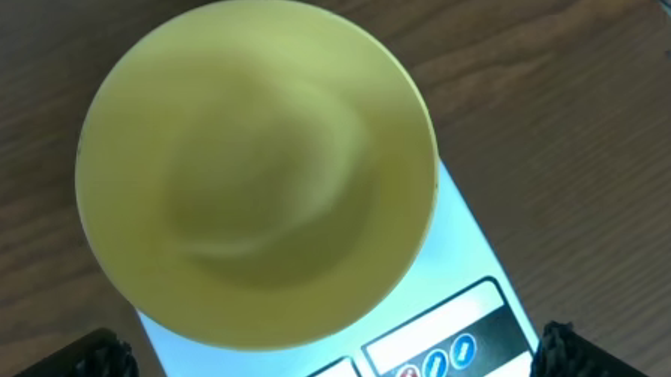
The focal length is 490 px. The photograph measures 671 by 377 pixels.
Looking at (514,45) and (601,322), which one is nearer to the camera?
(601,322)

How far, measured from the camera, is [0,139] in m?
0.241

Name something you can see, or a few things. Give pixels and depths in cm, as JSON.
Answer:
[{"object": "white scale", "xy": [453, 353], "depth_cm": 21.4}, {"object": "pale yellow-green bowl", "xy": [255, 171], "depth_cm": 20.1}]

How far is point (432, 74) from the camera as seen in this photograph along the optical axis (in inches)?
10.17

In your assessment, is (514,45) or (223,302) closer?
(223,302)

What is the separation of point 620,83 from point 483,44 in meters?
0.078

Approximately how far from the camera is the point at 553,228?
0.246 meters

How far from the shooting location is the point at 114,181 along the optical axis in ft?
0.547

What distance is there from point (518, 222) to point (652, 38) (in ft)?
0.438

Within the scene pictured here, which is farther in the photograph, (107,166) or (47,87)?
(47,87)

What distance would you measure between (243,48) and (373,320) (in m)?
0.126

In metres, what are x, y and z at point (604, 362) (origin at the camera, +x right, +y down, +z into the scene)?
(0.042, 0.028, 0.076)

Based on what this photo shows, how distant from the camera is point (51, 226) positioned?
23.5 centimetres

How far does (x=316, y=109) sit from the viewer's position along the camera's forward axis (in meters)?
0.204

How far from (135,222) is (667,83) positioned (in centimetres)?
27.8

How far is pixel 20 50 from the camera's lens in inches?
9.85

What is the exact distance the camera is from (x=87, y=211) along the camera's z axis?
6.05 inches

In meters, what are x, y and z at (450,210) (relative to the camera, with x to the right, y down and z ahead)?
(0.052, 0.010, 0.223)
